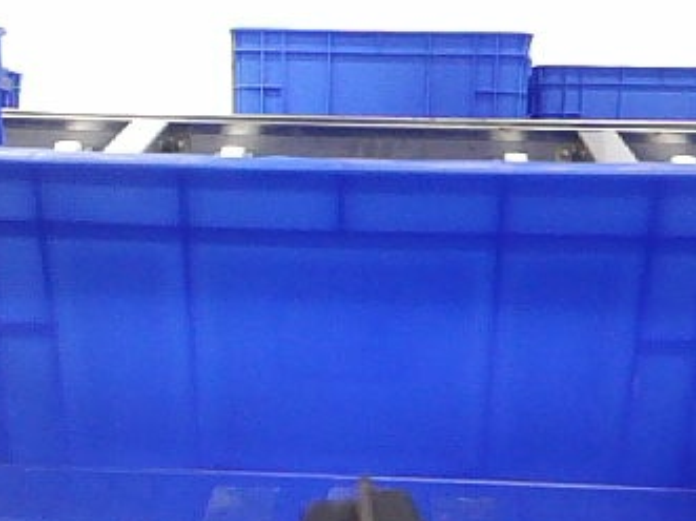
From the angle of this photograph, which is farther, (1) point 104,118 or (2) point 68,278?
(1) point 104,118

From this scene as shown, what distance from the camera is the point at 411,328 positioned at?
0.473m

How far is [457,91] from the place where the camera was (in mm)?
1514

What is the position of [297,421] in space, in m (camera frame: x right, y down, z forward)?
(-0.024, 0.077, 0.493)

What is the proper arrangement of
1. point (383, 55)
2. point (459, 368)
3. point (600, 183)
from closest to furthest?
1. point (600, 183)
2. point (459, 368)
3. point (383, 55)

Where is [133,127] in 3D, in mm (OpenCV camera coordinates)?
(-230, -143, 1116)

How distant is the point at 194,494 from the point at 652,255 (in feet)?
0.782

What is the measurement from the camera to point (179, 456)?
0.502 m

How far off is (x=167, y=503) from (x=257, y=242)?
0.432 ft

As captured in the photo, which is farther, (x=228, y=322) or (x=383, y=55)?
(x=383, y=55)

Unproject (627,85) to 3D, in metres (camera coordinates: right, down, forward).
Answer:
(0.495, -0.310, 1.856)

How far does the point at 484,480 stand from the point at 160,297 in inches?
7.05

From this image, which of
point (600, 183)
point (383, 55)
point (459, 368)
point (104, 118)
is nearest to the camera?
point (600, 183)

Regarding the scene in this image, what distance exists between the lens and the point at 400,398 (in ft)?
1.596

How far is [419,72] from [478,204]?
1.092 meters

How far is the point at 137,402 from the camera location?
49.2 centimetres

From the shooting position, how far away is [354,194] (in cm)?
45.1

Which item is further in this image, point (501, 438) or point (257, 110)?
point (257, 110)

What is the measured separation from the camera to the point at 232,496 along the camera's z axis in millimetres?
488

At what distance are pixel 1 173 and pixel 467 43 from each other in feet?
3.717

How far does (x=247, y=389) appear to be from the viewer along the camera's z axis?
1.599 feet

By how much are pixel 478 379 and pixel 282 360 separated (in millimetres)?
92

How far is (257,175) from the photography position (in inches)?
17.68
